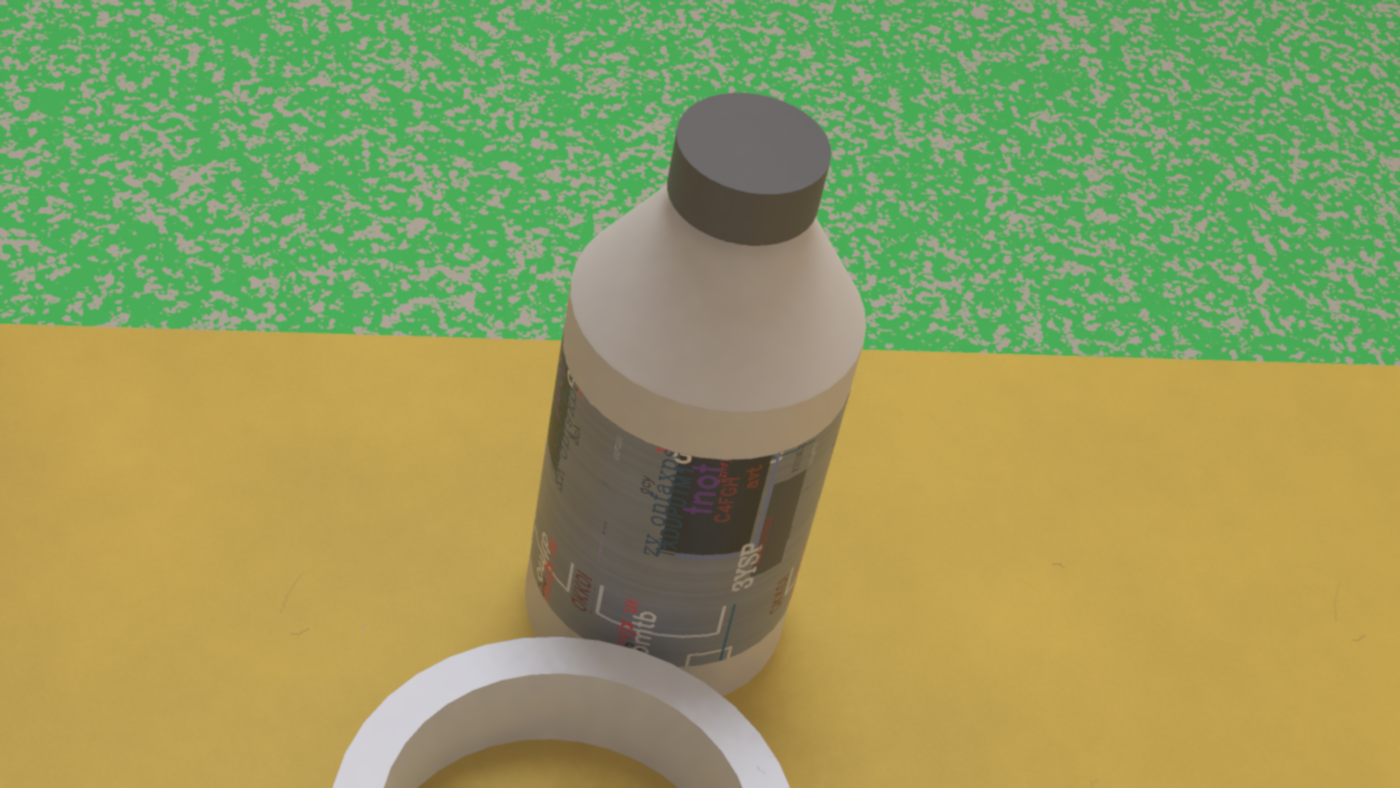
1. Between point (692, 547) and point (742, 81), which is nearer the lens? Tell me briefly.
Closer: point (692, 547)
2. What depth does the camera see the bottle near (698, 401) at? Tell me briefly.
Roughly 43.4 centimeters.
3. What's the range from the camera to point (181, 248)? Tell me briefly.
Close to 177.1 centimeters.
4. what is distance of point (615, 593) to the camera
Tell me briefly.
It's roughly 47.8 centimeters from the lens.
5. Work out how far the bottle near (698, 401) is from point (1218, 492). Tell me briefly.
Just about 19.8 centimeters.
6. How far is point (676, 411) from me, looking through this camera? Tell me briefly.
Roughly 43.6 centimeters from the viewpoint.
